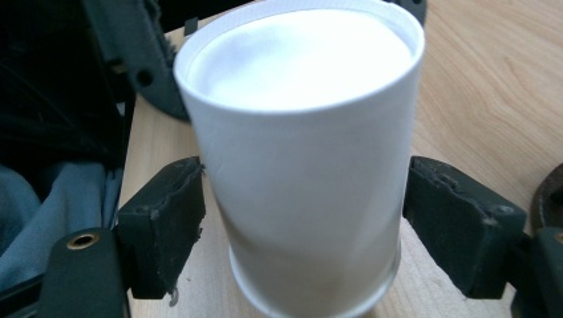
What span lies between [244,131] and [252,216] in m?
0.021

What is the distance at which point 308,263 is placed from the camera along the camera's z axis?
0.078 metres

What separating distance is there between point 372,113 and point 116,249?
62 mm

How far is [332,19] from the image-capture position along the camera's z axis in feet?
0.224

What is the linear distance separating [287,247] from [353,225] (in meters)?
0.022

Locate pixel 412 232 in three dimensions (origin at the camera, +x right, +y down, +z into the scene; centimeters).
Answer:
(8.0, 4.4, 17.4)

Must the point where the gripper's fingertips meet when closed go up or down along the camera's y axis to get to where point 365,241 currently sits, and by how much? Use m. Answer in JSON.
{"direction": "down", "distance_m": 0.017}

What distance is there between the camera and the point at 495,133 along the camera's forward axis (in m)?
0.201

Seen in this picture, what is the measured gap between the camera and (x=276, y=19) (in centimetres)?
7.1

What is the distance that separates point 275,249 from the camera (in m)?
0.074

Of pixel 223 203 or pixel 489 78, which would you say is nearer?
pixel 223 203

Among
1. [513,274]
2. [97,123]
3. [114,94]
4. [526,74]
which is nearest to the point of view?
[513,274]

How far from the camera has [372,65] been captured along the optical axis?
6.9 centimetres

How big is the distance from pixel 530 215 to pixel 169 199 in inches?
7.71

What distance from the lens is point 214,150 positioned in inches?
2.91

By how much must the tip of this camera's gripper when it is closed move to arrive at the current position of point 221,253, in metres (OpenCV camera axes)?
(-0.049, 0.056, 0.083)

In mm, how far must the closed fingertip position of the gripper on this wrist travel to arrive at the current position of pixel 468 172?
137

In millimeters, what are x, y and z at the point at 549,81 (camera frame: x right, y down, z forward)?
(203, -59, 216)

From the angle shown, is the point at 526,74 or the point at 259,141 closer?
the point at 259,141

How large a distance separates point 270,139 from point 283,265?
0.118ft

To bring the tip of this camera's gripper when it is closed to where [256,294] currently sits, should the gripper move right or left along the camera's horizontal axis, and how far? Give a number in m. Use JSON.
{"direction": "left", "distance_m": 0.018}

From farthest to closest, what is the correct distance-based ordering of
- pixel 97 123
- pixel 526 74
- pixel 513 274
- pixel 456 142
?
pixel 97 123, pixel 526 74, pixel 456 142, pixel 513 274

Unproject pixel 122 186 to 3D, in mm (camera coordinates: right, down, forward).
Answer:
(-141, 24, 257)

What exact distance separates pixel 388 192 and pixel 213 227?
0.534ft

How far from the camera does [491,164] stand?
0.615 feet

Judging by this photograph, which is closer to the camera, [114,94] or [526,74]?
[526,74]

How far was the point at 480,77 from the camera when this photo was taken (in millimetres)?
235
